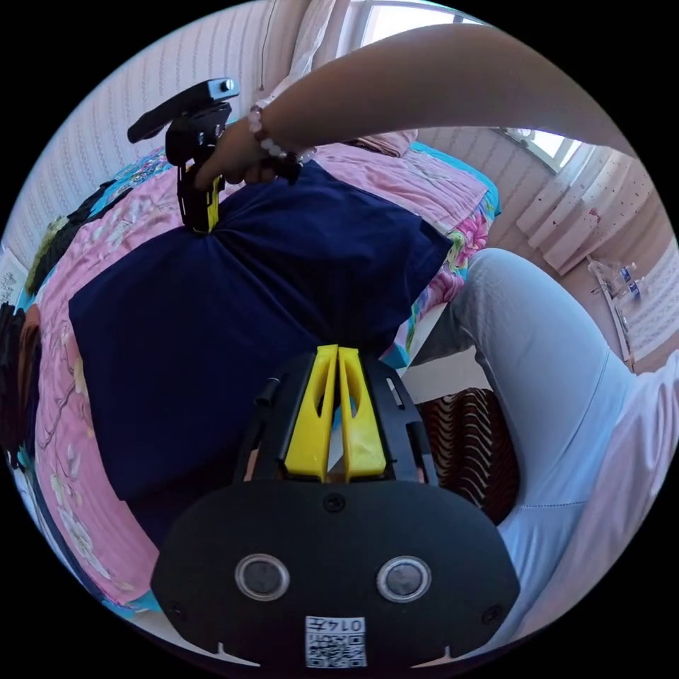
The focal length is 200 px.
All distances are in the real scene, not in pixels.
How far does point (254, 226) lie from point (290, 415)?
235 millimetres

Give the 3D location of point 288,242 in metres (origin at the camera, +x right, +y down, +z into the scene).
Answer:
(-0.060, -0.116, 0.200)

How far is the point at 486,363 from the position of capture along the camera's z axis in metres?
0.265

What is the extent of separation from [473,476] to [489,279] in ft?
1.013

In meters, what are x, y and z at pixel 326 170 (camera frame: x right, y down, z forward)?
(-0.031, -0.356, 0.308)

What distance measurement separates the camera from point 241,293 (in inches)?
6.79

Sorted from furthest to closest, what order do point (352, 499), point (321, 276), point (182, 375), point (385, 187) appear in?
1. point (385, 187)
2. point (321, 276)
3. point (182, 375)
4. point (352, 499)

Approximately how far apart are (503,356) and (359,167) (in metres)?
0.467

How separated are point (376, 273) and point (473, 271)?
0.235 m

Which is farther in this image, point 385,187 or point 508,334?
point 385,187

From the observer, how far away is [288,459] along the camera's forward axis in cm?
6.2

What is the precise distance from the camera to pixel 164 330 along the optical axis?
0.477 feet

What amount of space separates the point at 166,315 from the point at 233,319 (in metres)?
0.078

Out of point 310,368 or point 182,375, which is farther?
point 182,375

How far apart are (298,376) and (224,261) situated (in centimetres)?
17.5

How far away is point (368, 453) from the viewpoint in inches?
2.55

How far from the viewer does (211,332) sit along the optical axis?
0.154 metres

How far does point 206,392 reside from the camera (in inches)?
5.42

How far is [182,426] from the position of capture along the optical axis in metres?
0.124

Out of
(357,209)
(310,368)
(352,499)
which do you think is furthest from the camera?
(357,209)

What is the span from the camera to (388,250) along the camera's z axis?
0.221 m

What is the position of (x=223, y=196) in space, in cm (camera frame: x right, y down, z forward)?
(-21.3, -26.9, 26.1)

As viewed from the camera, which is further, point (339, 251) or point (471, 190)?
point (471, 190)
